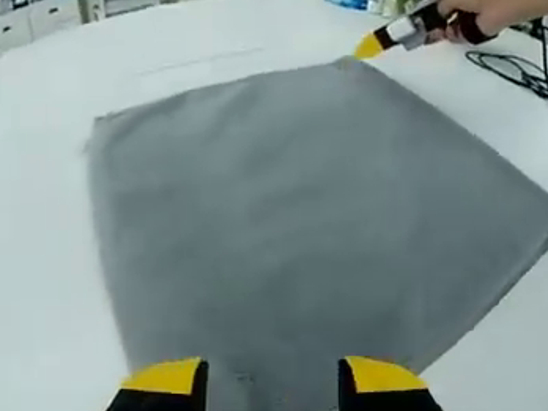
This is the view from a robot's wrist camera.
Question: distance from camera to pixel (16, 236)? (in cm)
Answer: roughly 20.9 centimetres

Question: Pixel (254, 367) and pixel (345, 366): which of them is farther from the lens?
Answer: pixel (254, 367)

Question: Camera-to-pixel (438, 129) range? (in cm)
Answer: roughly 32.7 centimetres

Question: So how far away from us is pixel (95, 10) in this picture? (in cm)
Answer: roughly 205.8 centimetres

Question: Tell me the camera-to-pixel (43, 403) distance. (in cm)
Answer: roughly 12.6 centimetres

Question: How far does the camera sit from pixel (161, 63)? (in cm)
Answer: roughly 45.4 centimetres

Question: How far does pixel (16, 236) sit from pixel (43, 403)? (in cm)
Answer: roughly 14.2 centimetres

